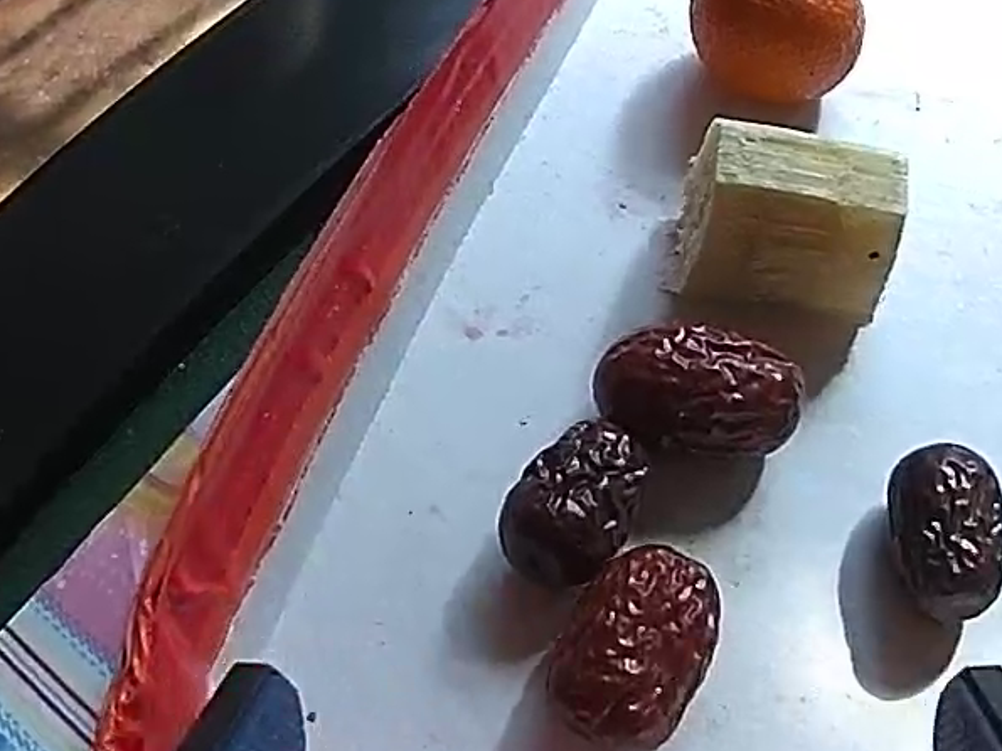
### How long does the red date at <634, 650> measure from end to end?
2.8 centimeters

